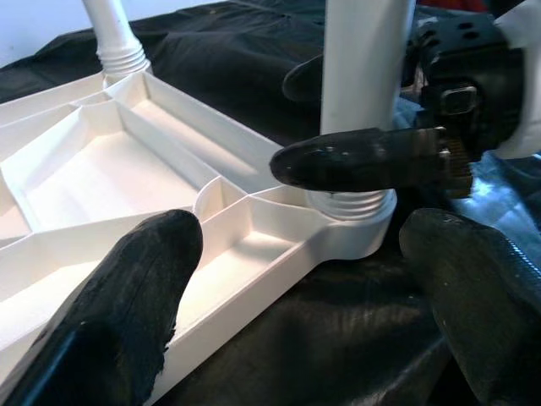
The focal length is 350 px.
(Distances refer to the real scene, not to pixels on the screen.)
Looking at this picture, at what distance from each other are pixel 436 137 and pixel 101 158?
10.76 inches

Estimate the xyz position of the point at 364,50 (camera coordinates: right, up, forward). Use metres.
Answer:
(0.039, 0.066, 0.145)

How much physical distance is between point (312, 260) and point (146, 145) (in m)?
0.189

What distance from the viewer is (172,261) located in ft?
0.267

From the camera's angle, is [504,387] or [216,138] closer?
[504,387]

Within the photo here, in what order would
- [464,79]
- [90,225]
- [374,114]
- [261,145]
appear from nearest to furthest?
[464,79]
[374,114]
[90,225]
[261,145]

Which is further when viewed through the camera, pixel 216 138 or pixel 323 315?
pixel 216 138

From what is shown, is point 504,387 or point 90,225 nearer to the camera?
point 504,387

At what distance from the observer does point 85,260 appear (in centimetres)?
21.2

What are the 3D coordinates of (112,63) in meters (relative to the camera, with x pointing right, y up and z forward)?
(-0.169, 0.147, 0.354)

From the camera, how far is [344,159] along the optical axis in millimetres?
136

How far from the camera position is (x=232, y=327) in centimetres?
18.4

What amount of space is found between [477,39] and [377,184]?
6.8 centimetres

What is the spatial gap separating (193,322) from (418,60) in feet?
0.529

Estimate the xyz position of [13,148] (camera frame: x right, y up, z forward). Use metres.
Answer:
(-0.228, 0.048, 0.294)

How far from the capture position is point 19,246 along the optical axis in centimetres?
20.1

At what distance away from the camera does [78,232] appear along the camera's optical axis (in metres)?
0.213

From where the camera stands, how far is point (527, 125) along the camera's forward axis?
5.15 inches

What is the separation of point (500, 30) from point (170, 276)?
0.150m

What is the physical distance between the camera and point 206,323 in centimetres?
16.8

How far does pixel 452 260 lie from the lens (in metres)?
0.077

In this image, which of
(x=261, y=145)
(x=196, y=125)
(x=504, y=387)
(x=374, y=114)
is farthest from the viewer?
(x=196, y=125)

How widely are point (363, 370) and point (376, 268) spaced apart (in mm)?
63
